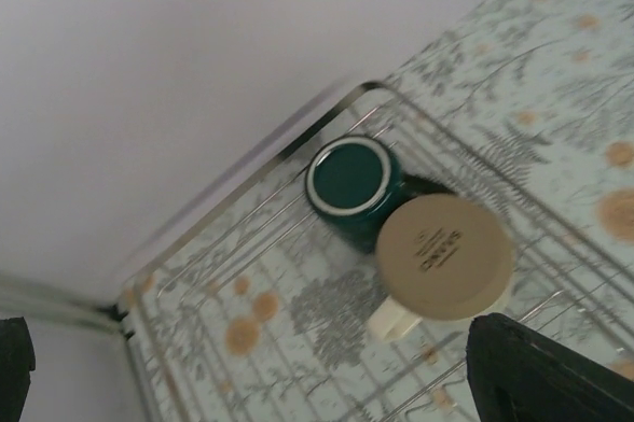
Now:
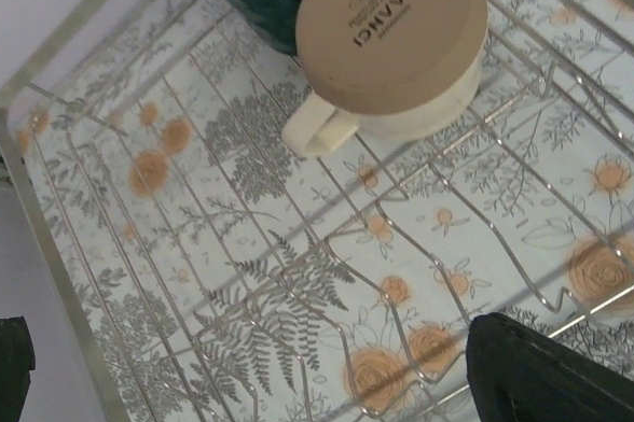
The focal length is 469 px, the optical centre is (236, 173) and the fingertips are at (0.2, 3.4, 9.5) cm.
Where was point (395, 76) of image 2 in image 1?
[450, 297]
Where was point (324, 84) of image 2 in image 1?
[398, 295]
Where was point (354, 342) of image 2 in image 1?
out of view
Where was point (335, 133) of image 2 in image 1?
[405, 324]
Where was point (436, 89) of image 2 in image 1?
[479, 309]
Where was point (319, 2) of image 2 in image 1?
[393, 235]
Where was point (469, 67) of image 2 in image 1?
[502, 293]
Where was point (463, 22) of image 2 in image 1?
[496, 263]
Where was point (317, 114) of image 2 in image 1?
[394, 314]
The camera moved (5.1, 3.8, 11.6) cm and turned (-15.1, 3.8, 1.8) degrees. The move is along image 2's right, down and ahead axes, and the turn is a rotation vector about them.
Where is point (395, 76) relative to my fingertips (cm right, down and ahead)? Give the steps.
In image 1: (450, 297)
Lens distortion: small
Without the rotation = (450, 297) rotated by (15.1, -3.8, -1.8) degrees = (409, 163)
Shift in y = 163 − 76 = 87 px
Pixels from centre = 163 − 173 = -10 px
Depth = (focal length × move down − pixels from centre × move ahead) / shift = (469 × 3.8 − (-10) × 11.6) / 87 = (1782.2 − (-116)) / 87 = 1898.2 / 87 = 21.8 cm
Right of the camera = (x − centre x) × depth / focal length = (395 − 236) × 21.8 / 469 = 7.4 cm
Down from the camera = (y − centre y) × depth / focal length = (76 − 173) × 21.8 / 469 = -4.5 cm
Offset = (right, down, depth) − fingertips = (7.4, -4.5, 21.8) − (0.2, 3.4, 9.5) = (7.2, -7.9, 12.3) cm
Between the fingers? no
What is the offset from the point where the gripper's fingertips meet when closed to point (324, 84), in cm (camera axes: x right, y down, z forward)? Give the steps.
In image 1: (398, 295)
Lens distortion: small
Without the rotation = (398, 295) rotated by (15.1, -3.8, -1.8) degrees = (361, 163)
Shift in y = 163 − 84 = 79 px
Pixels from centre = 163 − 173 = -10 px
Depth = (focal length × move down − pixels from centre × move ahead) / shift = (469 × 3.8 − (-10) × 11.6) / 79 = (1782.2 − (-116)) / 79 = 1898.2 / 79 = 24.0 cm
Right of the camera = (x − centre x) × depth / focal length = (324 − 236) × 24.0 / 469 = 4.5 cm
Down from the camera = (y − centre y) × depth / focal length = (84 − 173) × 24.0 / 469 = -4.6 cm
Offset = (right, down, depth) − fingertips = (4.5, -4.6, 24.0) − (0.2, 3.4, 9.5) = (4.3, -8.0, 14.5) cm
Between the fingers? no
